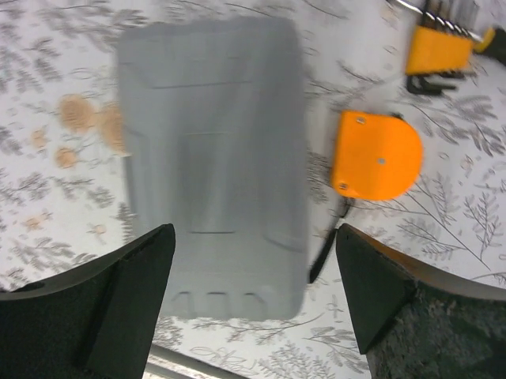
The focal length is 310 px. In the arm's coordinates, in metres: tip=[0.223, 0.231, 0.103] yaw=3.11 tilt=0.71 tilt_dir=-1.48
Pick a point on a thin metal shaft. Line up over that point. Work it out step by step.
Thin metal shaft: pixel (438, 19)
Going straight down, the gripper lands at: (263, 209)
Error right in the image ≈ 0.110 m
Error up in the image ≈ 0.121 m
Image right, in the arm's axes = (cos(yaw), sin(yaw)) = (cos(3.11), sin(3.11)) = (-1.000, 0.032)
Image up, in the arm's axes = (-sin(yaw), cos(yaw)) = (-0.032, -1.000)
Move = error right · image right + error up · image up = 0.110 · (-1.000, 0.032) + 0.121 · (-0.032, -1.000) = (-0.114, -0.117) m
Goal = tip + move = (0.223, 0.231) + (-0.114, -0.117) = (0.109, 0.114) m
Distance to move = √((-0.114)² + (-0.117)²) = 0.163 m
Lined up already (within 0.02 m)? 0.163 ≥ 0.02, so no
